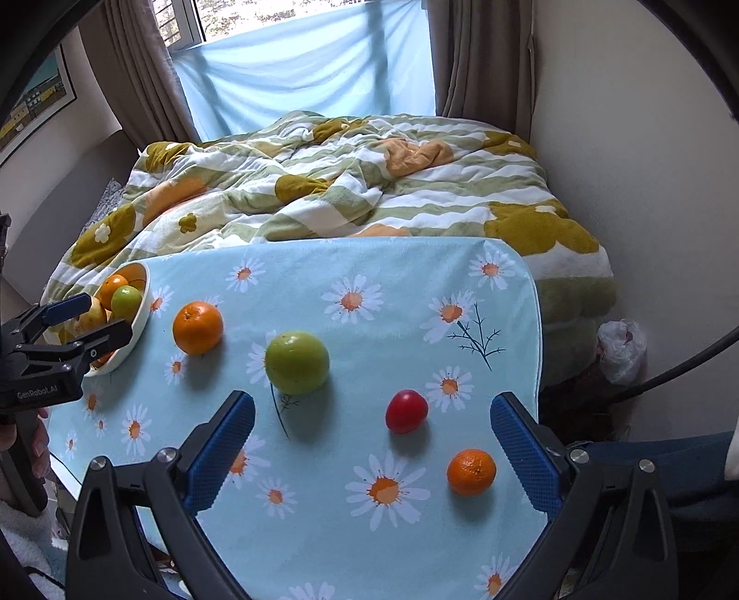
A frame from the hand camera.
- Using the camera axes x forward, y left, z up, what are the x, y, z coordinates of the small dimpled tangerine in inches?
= (6.5, -2.8, -4.2)
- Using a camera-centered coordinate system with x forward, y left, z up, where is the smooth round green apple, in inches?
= (8.1, 2.1, -1.4)
